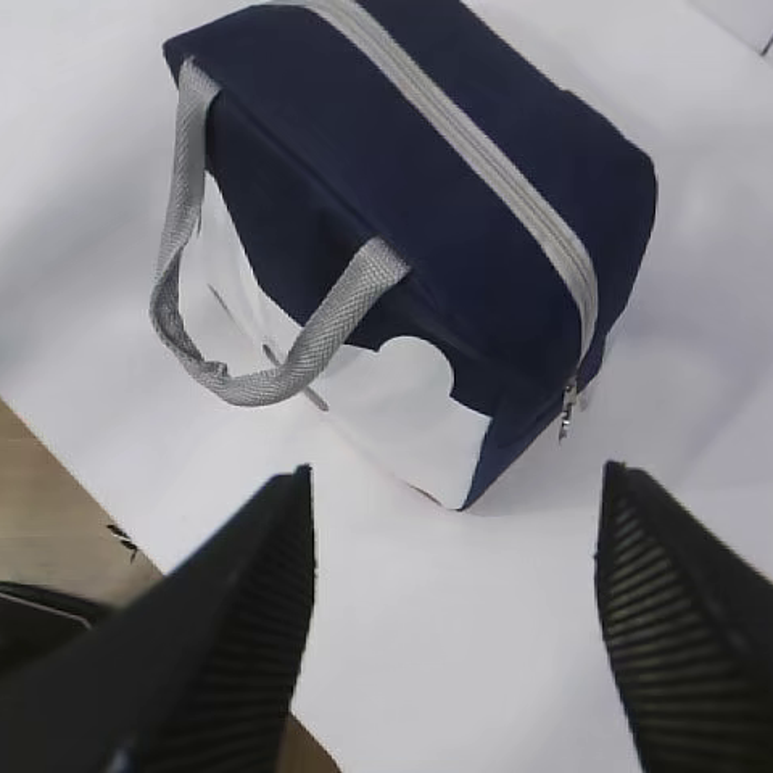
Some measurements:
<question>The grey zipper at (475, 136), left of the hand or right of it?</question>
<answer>right</answer>
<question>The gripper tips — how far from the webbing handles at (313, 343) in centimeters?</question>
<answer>21.2 centimeters</answer>
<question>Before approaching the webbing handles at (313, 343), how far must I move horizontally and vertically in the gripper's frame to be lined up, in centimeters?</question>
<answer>left by 5.4 centimeters, then down by 5.5 centimeters</answer>
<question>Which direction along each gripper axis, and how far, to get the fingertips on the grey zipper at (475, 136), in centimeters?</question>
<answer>right by 1.3 centimeters, then up by 2.2 centimeters, then forward by 23.0 centimeters</answer>
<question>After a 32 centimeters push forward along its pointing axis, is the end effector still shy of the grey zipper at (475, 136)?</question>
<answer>nope</answer>
